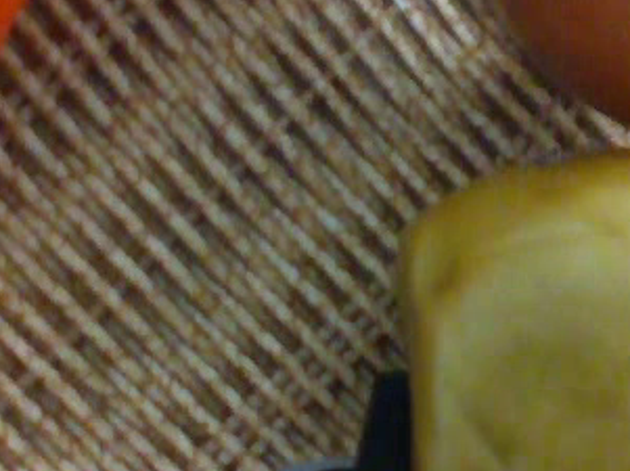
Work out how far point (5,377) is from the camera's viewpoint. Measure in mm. around 193 millimeters
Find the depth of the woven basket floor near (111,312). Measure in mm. around 198 millimeters
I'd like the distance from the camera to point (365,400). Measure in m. around 0.206 meters
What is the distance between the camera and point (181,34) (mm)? around 202 millimeters
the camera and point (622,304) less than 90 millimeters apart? nope
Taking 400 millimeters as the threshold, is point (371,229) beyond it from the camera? nope
